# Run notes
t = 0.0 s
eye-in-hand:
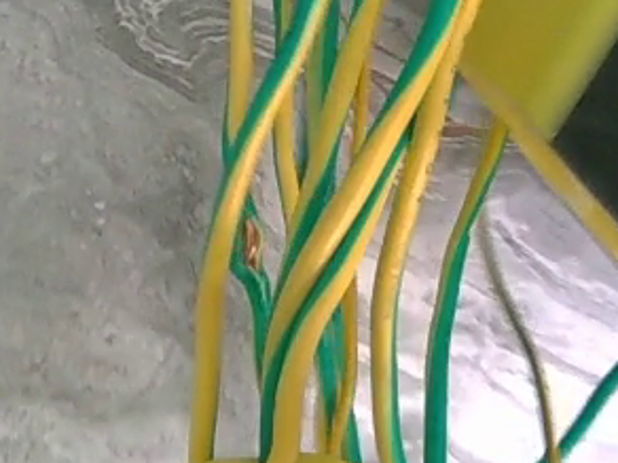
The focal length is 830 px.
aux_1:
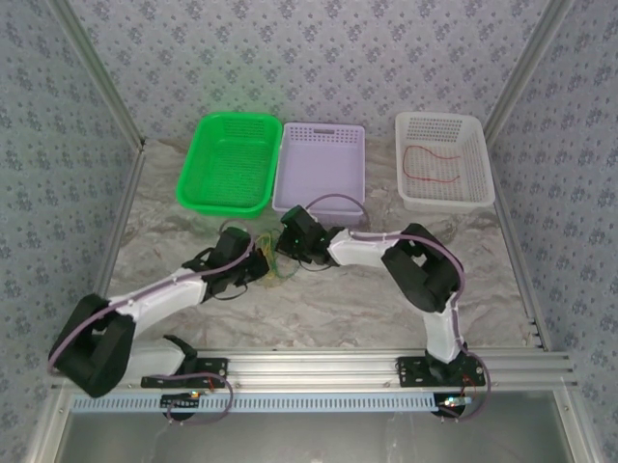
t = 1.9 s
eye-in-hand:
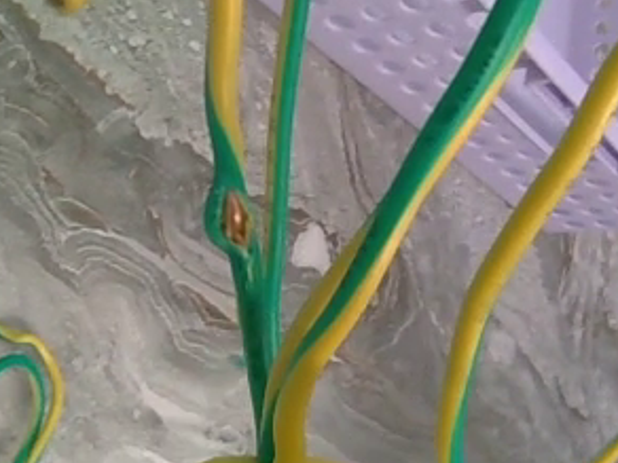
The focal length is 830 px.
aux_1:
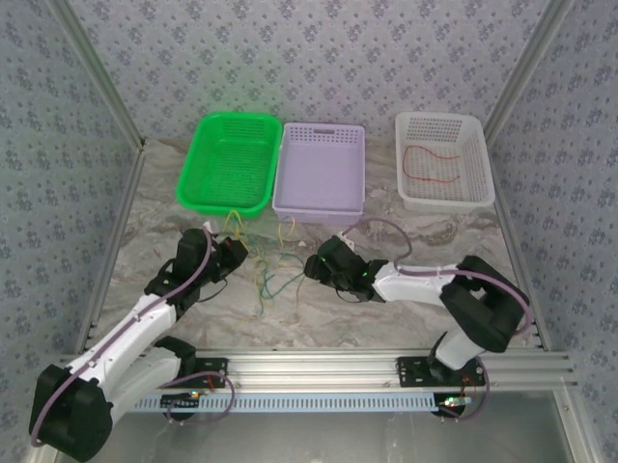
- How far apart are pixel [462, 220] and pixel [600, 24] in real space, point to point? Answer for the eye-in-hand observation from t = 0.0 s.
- Approx. 6.8cm
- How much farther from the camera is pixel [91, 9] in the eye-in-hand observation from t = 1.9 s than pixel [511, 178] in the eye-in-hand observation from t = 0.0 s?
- 5.6cm
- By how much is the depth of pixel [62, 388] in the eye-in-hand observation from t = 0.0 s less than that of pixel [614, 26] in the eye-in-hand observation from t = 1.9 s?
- 31.8cm
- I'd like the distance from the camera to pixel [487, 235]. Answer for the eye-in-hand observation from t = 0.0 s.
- Approx. 17.0cm
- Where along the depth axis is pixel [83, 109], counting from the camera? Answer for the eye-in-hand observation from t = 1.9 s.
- Approx. 22.4cm
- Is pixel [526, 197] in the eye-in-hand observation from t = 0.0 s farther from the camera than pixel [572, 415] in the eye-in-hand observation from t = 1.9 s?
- No
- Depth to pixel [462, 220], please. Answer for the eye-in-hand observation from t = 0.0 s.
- Approx. 16.2cm
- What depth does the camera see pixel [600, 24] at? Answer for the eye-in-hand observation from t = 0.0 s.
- Approx. 9.7cm
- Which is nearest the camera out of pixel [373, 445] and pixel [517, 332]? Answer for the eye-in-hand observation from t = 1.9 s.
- Pixel [373, 445]
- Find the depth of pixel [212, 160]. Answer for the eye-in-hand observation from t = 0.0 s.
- Approx. 13.5cm
